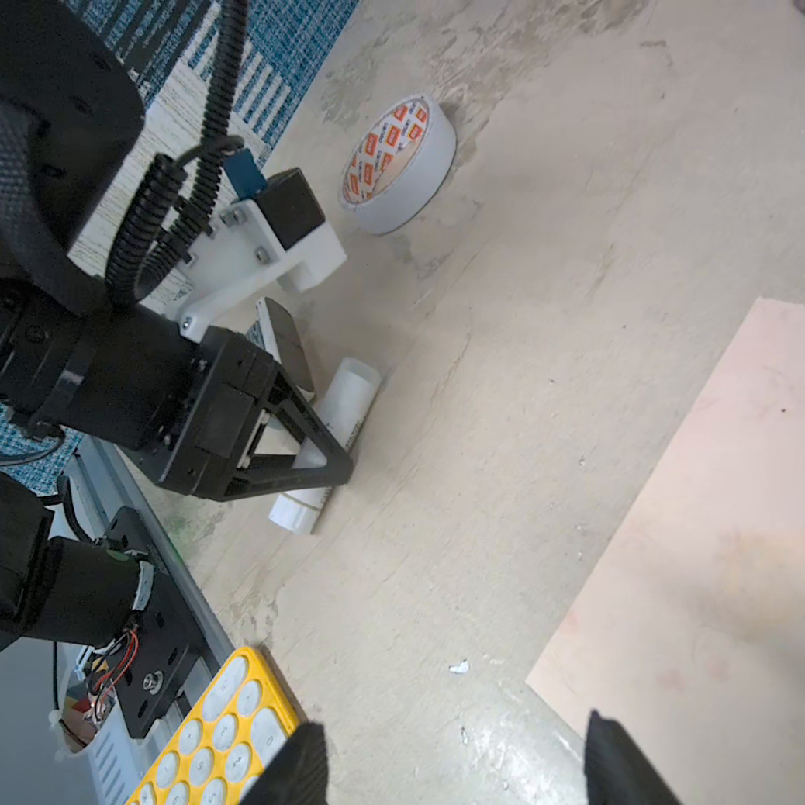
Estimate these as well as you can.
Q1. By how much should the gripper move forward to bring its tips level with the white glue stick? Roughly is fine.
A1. about 9 inches

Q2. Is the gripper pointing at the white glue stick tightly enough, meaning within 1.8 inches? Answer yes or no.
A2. no

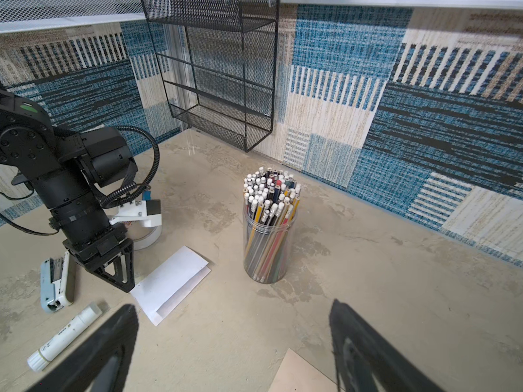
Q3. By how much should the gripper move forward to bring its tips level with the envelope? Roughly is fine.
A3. about 9 inches

